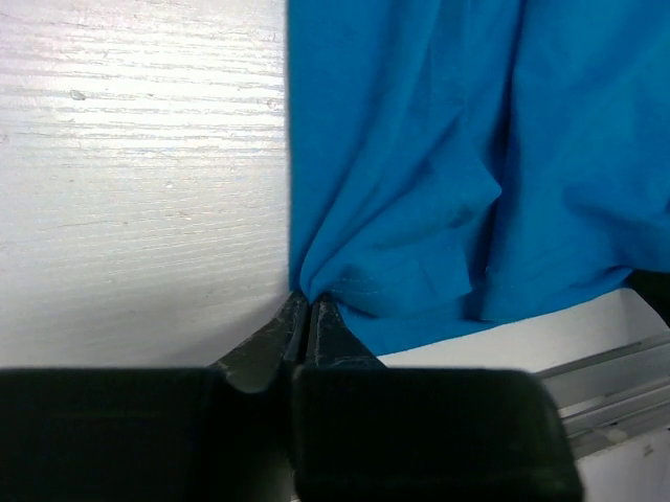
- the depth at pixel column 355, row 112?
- 6.1 inches
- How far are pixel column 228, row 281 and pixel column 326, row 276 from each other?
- 1.4 inches
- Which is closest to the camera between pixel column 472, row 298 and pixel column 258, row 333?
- pixel column 258, row 333
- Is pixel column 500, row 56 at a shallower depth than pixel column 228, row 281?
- no
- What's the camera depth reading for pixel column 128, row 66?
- 5.1 inches
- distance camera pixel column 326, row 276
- 6.0 inches
